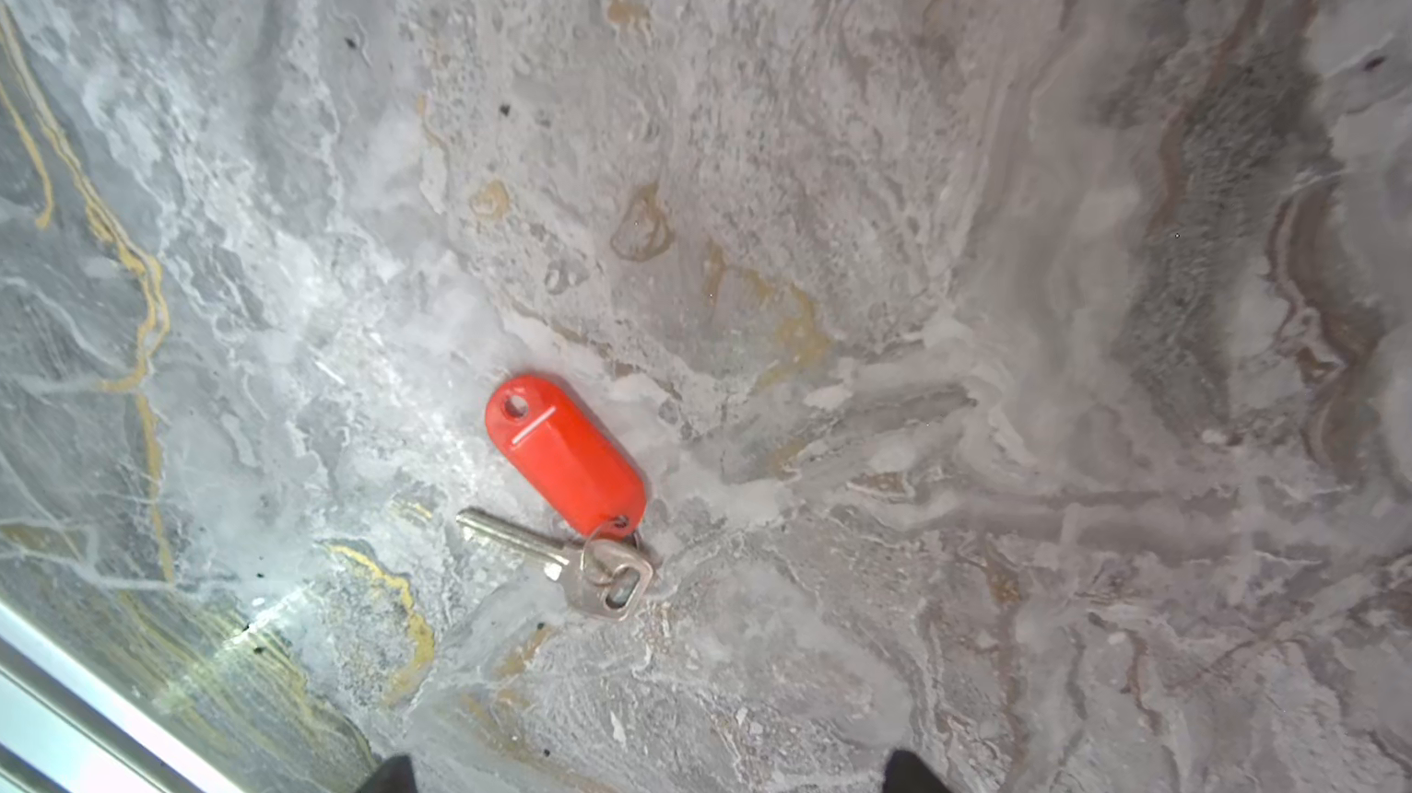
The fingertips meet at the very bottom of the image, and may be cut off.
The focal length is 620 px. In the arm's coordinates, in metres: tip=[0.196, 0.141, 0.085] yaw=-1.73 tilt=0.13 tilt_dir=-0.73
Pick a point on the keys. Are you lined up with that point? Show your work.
Keys: at (568, 460)
Spot straight below the gripper: (618, 534)
Error right in the image: about -0.012 m
Error up in the image: about 0.019 m
Image right, in the arm's axes = (cos(yaw), sin(yaw)) = (cos(-1.73), sin(-1.73)) = (-0.159, -0.987)
Image up, in the arm's axes = (-sin(yaw), cos(yaw)) = (0.987, -0.159)
Move = error right * image right + error up * image up = -0.012 * (-0.159, -0.987) + 0.019 * (0.987, -0.159) = (0.021, 0.009) m
Goal = tip + move = (0.196, 0.141) + (0.021, 0.009) = (0.217, 0.150) m
Distance to move = sqrt(0.021^2 + 0.009^2) = 0.023 m
Lined up (within 0.02 m)? 0.023 >= 0.02, so no
